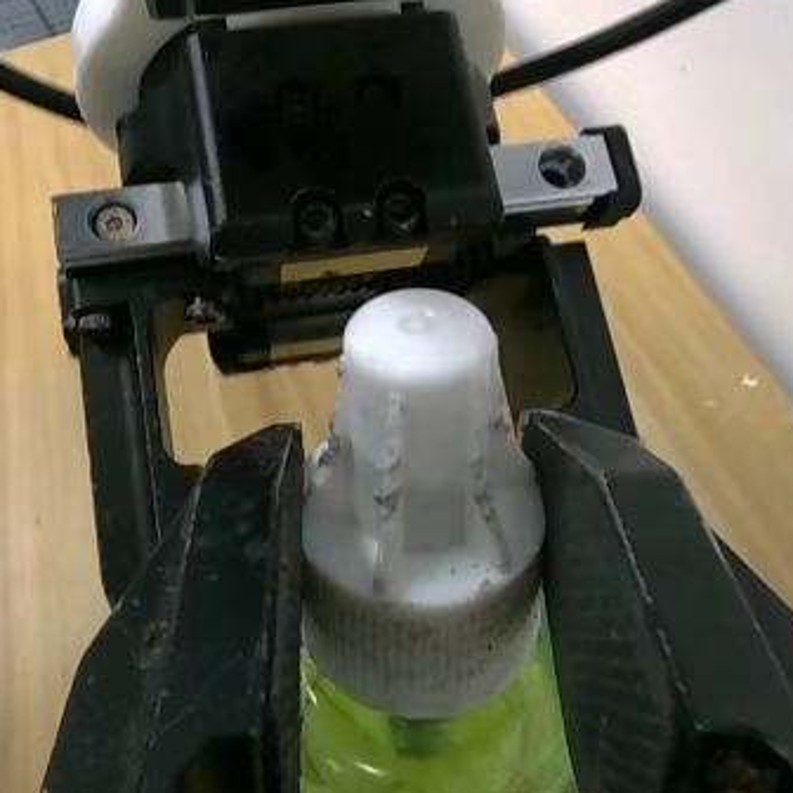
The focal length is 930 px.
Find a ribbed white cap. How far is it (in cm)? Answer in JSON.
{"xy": [421, 506], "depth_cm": 8.5}
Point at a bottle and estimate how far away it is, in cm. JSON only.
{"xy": [437, 791], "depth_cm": 11.1}
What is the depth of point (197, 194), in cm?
11.8
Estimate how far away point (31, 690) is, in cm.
29.1
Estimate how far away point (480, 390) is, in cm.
8.3
